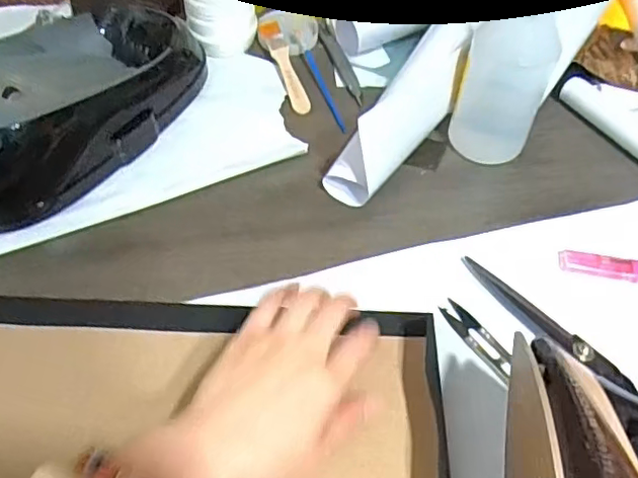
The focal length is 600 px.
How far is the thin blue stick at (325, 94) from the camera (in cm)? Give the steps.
Opposite edges: (306, 50), (343, 133)
Actual span parallel to the image plane ≈ 9.9 cm
Span in the image = sqrt((343 - 306)^2 + (133 - 50)^2) = 91 px
Depth = focal length * actual span / span in the image = 600 * 9.9 / 91 = 65.3 cm
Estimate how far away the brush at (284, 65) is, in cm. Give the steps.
Opposite edges: (264, 21), (307, 113)
Actual span parallel to the image plane ≈ 11.3 cm
Span in the image = sqrt((307 - 264)^2 + (113 - 21)^2) = 102 px
Depth = focal length * actual span / span in the image = 600 * 11.3 / 102 = 66.5 cm
